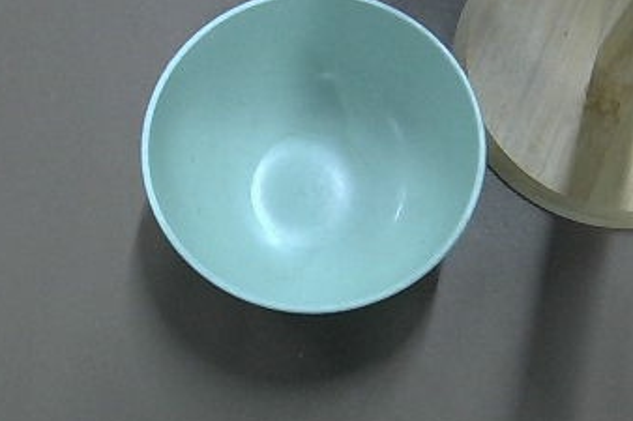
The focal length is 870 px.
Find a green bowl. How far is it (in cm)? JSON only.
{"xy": [315, 152], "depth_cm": 38.5}
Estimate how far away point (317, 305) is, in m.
0.324
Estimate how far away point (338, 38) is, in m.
0.362
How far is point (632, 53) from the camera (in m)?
0.355
